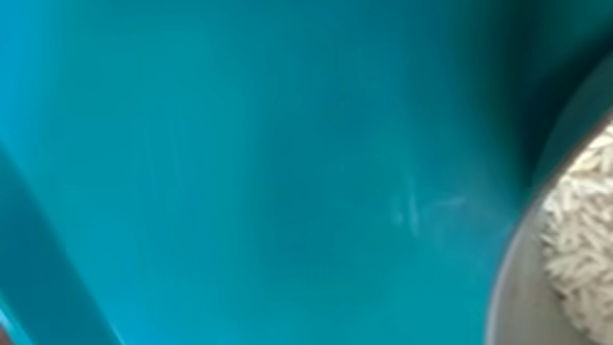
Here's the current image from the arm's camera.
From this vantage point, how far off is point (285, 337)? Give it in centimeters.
18.1 centimeters.

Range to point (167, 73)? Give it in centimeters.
15.3 centimeters.

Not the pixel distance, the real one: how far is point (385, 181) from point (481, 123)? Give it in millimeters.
26 millimeters.

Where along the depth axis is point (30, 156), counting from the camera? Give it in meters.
0.172 meters.

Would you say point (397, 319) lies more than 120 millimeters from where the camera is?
Yep.

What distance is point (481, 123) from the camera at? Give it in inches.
5.6 inches.

